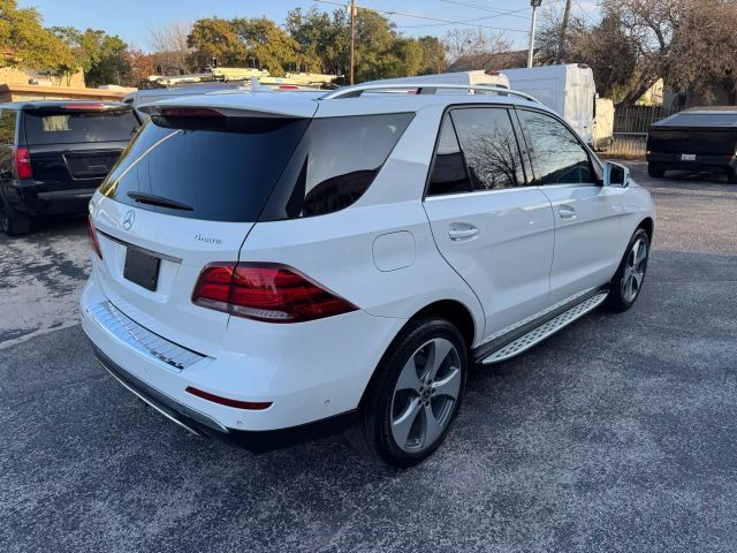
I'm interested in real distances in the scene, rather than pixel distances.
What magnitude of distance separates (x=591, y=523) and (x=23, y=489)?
8.56 feet

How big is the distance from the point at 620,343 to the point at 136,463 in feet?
11.4

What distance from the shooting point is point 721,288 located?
18.5 ft

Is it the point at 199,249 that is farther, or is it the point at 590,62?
the point at 590,62

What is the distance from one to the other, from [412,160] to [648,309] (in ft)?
11.4

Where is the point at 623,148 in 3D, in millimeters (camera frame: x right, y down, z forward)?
(9006, -4533, 19797)

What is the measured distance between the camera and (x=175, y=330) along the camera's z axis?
234cm

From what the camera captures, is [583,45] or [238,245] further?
[583,45]

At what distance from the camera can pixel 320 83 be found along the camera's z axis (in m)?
16.6

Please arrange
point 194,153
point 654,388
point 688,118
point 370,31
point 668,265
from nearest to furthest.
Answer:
1. point 194,153
2. point 654,388
3. point 668,265
4. point 688,118
5. point 370,31

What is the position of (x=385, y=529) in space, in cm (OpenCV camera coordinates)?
(7, 108, 241)

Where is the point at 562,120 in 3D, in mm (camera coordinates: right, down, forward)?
(1369, -1101, 3957)

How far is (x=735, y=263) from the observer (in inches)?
259

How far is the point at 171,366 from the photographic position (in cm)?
230

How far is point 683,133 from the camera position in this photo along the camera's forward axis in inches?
508

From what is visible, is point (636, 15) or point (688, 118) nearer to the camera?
point (688, 118)

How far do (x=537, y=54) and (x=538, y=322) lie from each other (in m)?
28.7

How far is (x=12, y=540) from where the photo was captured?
2.34m

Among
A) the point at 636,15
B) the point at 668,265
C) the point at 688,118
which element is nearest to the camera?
the point at 668,265

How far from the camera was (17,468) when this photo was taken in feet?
9.22

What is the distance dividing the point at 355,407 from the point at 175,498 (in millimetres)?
983

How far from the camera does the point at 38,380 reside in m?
3.72

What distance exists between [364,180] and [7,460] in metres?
2.33
